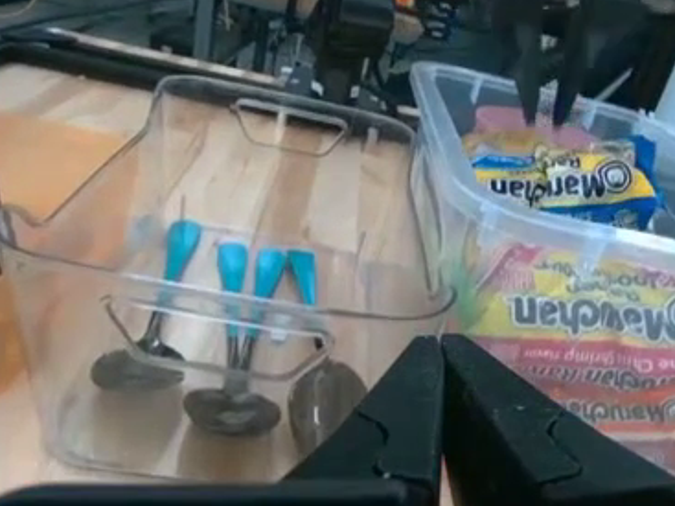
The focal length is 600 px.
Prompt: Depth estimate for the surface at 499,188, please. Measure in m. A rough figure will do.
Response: About 0.32 m.

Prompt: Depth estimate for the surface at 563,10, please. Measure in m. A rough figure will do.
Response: About 0.33 m.

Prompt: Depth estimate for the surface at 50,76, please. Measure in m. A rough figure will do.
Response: About 0.69 m.

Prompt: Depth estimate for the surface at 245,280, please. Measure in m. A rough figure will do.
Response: About 0.40 m.

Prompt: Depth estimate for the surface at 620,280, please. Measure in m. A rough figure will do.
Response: About 0.21 m.

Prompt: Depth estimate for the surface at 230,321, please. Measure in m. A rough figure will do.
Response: About 0.20 m.

